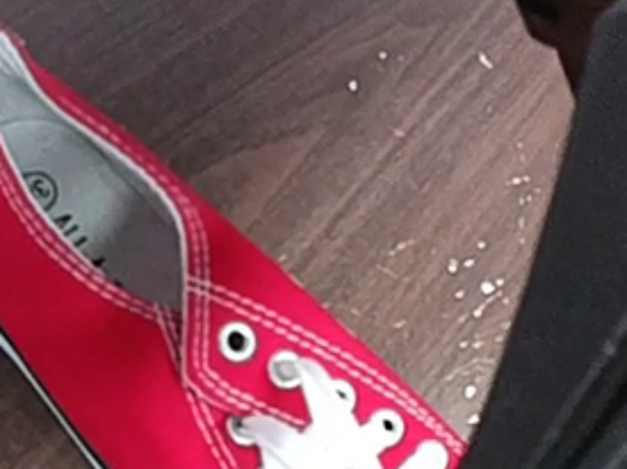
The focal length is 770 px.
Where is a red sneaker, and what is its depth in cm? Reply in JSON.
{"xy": [263, 449], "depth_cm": 18.5}
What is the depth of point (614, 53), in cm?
6.5
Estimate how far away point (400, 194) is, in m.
0.274
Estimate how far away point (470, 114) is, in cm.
29.4
